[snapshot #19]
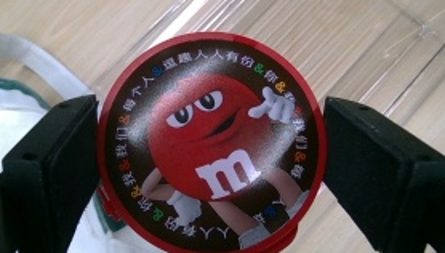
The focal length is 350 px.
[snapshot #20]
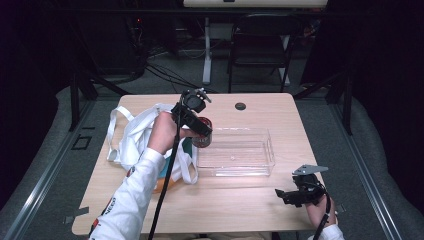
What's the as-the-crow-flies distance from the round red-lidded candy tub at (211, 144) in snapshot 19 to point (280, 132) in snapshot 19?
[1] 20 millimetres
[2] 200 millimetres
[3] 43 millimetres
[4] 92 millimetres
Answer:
[1] 20 millimetres
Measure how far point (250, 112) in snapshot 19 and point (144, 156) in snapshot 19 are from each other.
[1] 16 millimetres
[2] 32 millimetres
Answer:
[2] 32 millimetres
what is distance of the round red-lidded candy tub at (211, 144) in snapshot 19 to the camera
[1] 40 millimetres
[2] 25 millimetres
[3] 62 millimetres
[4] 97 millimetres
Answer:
[4] 97 millimetres
